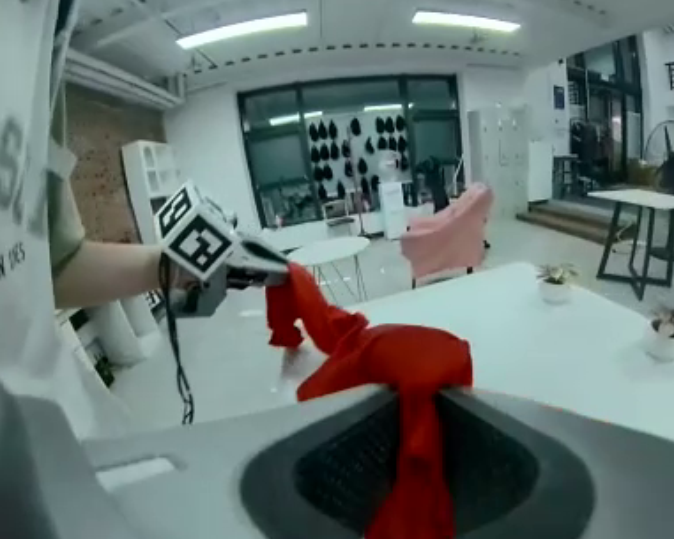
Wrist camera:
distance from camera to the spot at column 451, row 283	0.6m
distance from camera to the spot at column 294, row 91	3.8m
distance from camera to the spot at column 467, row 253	1.8m
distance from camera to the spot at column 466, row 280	0.6m
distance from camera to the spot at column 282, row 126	4.0m
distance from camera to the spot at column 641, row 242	1.8m
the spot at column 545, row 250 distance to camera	2.4m
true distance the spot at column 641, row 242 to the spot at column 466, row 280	3.4m
